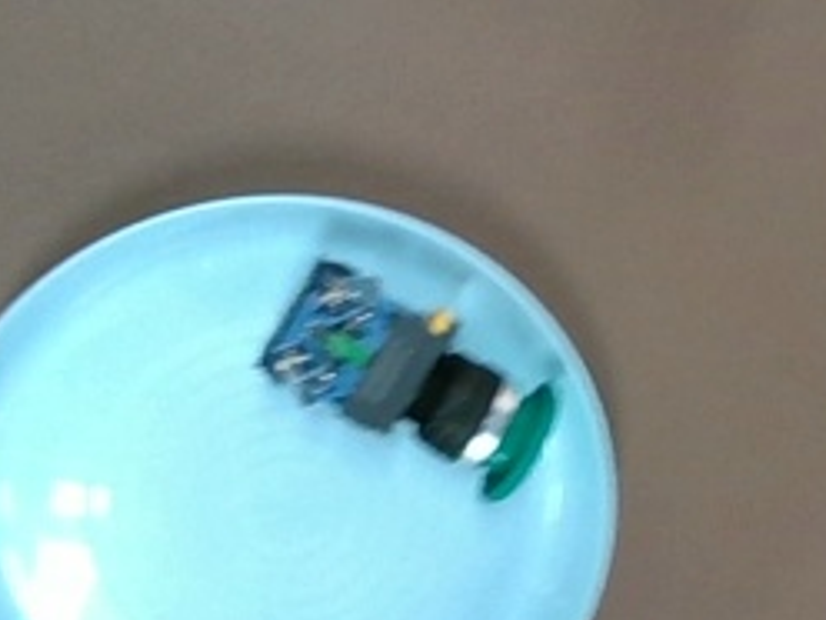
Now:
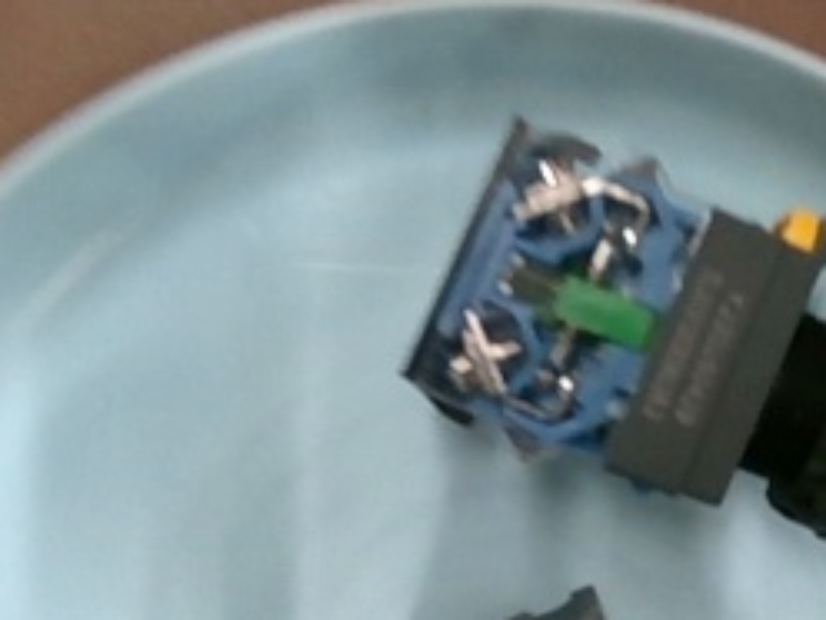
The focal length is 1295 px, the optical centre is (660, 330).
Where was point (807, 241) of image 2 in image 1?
[443, 328]
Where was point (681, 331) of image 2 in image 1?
[382, 360]
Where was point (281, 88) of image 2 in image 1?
[212, 223]
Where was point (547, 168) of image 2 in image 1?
[331, 285]
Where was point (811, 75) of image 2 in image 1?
[458, 252]
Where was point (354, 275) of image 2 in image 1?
[233, 304]
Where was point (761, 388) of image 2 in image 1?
[412, 390]
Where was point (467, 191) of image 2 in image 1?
[293, 273]
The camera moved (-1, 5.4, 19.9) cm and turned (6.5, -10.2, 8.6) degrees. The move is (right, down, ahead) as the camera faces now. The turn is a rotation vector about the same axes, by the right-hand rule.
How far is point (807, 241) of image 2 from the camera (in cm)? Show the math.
In image 1: (443, 328)
Lens distortion: small
Corrected for the turn = (443, 328) rotated by (-6.5, 10.2, -8.6) degrees = (687, 490)
Parallax in y = 490 - 241 = 249 px
Pixels from centre = 490 - 330 = 160 px
Depth = (focal length * move down - pixels from centre * move ahead) / parallax = (1295 * 5.4 - 160 * 19.9) / 249 = (6993 - 3184) / 249 = 3809 / 249 = 15.3 cm
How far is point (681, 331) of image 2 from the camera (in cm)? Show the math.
In image 1: (382, 360)
Lens distortion: small
Corrected for the turn = (382, 360) rotated by (-6.5, 10.2, -8.6) degrees = (633, 529)
Parallax in y = 529 - 331 = 198 px
Pixels from centre = 529 - 330 = 199 px
Depth = (focal length * move down - pixels from centre * move ahead) / parallax = (1295 * 5.4 - 199 * 19.9) / 198 = (6993 - 3960.1) / 198 = 3032.9 / 198 = 15.3 cm
